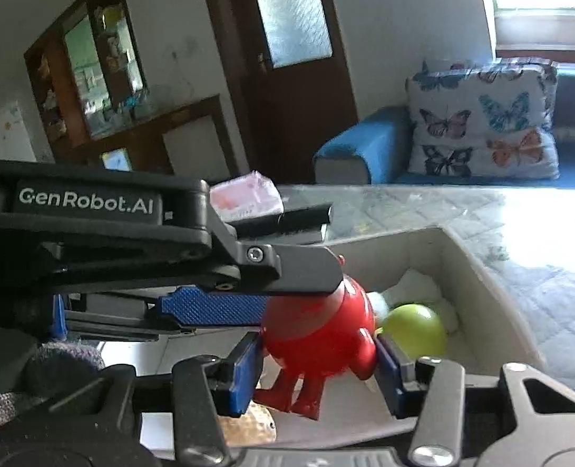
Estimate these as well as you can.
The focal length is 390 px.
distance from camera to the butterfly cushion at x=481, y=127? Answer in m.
About 1.354 metres.

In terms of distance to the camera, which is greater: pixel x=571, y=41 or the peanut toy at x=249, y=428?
Pixel x=571, y=41.

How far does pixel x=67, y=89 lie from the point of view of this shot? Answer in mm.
About 3680 millimetres.

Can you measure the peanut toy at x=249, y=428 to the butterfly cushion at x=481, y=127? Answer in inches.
About 58.2 inches.

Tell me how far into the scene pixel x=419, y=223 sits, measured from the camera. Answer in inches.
About 18.2 inches.

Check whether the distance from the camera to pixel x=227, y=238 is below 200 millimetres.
Yes.

